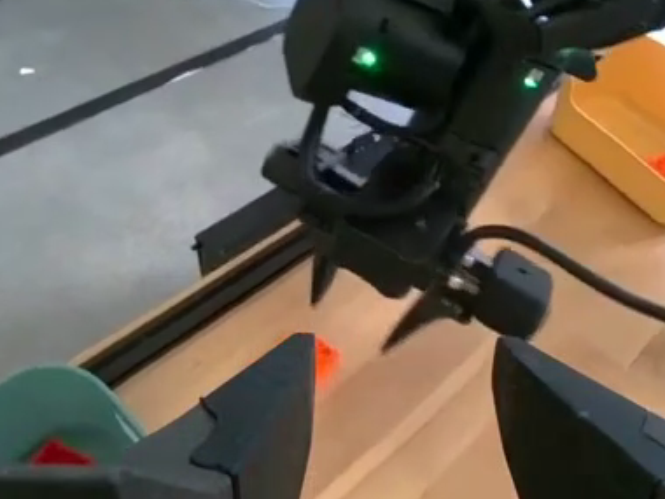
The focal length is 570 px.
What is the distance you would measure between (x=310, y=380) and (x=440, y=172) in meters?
0.219

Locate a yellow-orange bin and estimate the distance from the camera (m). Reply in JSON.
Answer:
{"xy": [623, 118], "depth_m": 0.639}

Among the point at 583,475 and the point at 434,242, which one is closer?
the point at 583,475

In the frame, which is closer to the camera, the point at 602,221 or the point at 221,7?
the point at 602,221

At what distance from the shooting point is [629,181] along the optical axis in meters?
0.550

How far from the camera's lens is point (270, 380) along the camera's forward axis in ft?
0.273

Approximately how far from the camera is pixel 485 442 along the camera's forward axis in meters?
0.400

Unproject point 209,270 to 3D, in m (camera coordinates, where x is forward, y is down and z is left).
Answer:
(0.947, 0.035, 0.204)

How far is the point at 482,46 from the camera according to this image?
0.871 ft

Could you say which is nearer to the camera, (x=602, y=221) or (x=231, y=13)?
(x=602, y=221)

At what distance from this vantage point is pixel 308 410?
9.7 cm

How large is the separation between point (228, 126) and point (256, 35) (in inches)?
21.58

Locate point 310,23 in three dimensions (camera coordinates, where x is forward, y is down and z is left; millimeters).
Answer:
(262, -103, 10)

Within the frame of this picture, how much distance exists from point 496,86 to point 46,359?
1266 mm

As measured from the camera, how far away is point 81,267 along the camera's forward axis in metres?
1.443

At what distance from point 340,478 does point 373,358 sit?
0.311 ft

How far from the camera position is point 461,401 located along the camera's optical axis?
1.369 feet

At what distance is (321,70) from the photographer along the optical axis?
0.256 metres
